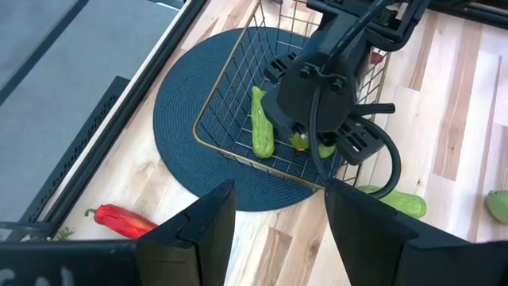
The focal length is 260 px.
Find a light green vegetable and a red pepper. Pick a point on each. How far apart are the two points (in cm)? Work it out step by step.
Light green vegetable: pixel (263, 144), depth ≈ 42.1 cm
Red pepper: pixel (113, 217), depth ≈ 39.5 cm
Offset across the image ≈ 25.9 cm
Depth offset = 42.1 - 39.5 = 2.6 cm
Distance = √(offset across the image² + depth offset²) = √(25.9² + 2.6²) = 26.0 cm
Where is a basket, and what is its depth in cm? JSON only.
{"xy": [281, 25], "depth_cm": 55.8}
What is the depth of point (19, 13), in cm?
171.3
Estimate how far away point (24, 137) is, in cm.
140.4
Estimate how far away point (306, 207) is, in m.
0.425
